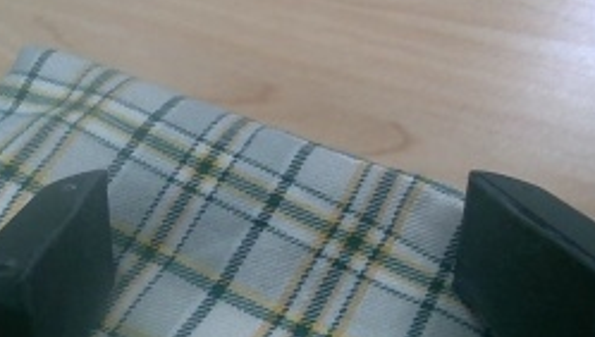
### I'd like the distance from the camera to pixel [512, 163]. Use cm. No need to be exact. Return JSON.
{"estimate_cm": 13}

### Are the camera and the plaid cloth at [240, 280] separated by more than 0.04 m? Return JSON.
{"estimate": true}

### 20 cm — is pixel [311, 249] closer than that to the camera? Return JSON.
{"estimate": true}

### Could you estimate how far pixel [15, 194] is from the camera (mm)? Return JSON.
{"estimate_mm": 113}

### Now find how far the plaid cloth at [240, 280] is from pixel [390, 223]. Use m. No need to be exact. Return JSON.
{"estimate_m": 0.03}

